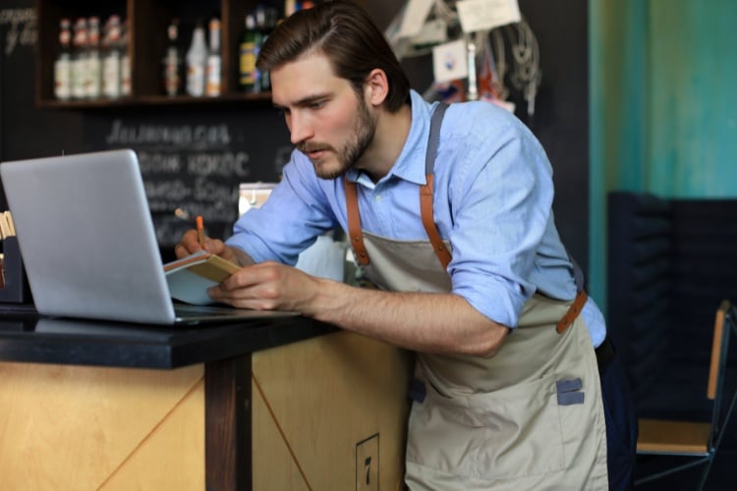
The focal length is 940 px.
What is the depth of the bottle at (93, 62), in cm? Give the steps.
Edges: (93, 16), (93, 99)
True size ≈ 37.1 cm
Apparent size = 99 − 16 = 83 px
Depth = focal length × true size / apparent size = 940 × 37.1 / 83 = 420.2 cm
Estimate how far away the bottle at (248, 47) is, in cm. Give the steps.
Edges: (246, 15), (249, 92)
True size ≈ 32.3 cm
Apparent size = √((249 − 246)² + (92 − 15)²) = 77 px
Depth = focal length × true size / apparent size = 940 × 32.3 / 77 = 394.3 cm
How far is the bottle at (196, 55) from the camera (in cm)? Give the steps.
Edges: (197, 23), (196, 97)
True size ≈ 31.9 cm
Apparent size = √((197 − 196)² + (97 − 23)²) = 74 px
Depth = focal length × true size / apparent size = 940 × 31.9 / 74 = 405.2 cm
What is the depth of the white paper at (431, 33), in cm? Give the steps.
Edges: (411, 39), (447, 32)
True size ≈ 13.1 cm
Apparent size = √((447 − 411)² + (39 − 32)²) = 37 px
Depth = focal length × true size / apparent size = 940 × 13.1 / 37 = 332.8 cm
